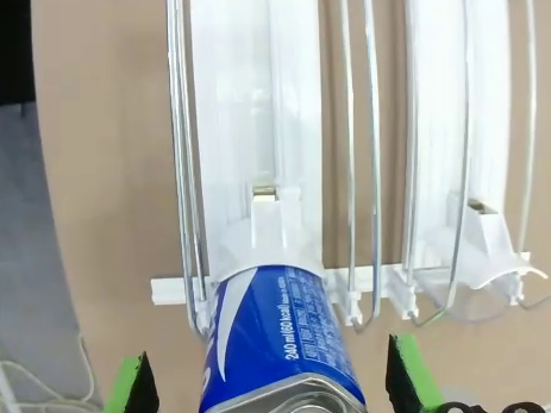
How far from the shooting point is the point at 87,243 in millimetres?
237

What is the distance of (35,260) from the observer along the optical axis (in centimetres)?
116.9

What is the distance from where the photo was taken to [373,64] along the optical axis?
221mm

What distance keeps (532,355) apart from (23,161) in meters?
1.256

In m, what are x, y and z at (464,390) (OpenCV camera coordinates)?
(0.148, 0.140, 0.290)

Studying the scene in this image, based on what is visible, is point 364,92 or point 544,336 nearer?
point 364,92

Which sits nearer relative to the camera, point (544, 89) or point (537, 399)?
point (544, 89)

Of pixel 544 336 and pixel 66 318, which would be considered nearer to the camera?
pixel 544 336

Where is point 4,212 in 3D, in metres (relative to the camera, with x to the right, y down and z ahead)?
(-0.818, 0.006, 1.124)

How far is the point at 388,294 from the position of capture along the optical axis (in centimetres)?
24.8

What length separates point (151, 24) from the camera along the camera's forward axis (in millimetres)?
208

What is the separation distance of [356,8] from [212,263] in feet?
0.527

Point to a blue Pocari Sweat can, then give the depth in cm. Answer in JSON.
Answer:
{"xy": [281, 329], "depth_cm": 12.6}

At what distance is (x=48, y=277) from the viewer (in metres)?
1.187

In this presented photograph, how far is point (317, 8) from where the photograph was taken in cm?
20.7

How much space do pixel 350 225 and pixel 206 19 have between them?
0.446 ft

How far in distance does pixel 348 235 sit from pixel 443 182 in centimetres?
6.4

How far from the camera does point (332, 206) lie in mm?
240
